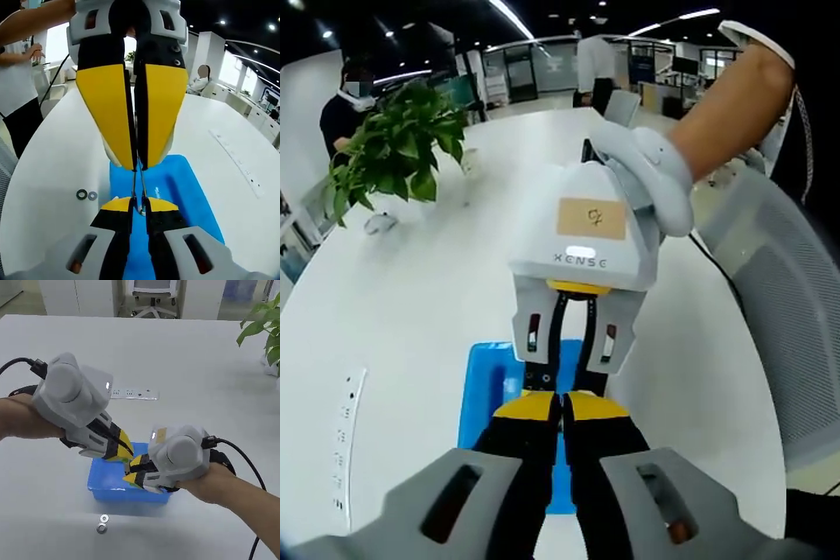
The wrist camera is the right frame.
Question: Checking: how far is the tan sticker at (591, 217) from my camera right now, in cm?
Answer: 8.8 cm

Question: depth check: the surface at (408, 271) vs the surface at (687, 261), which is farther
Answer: the surface at (408, 271)

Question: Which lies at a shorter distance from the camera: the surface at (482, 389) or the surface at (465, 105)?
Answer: the surface at (482, 389)

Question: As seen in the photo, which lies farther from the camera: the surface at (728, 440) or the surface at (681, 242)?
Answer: the surface at (681, 242)

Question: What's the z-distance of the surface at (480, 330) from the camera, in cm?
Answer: 31.8 cm

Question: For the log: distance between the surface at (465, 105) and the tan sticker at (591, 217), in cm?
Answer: 178.0 cm

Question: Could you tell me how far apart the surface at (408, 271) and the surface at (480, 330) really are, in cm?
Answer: 23.1 cm

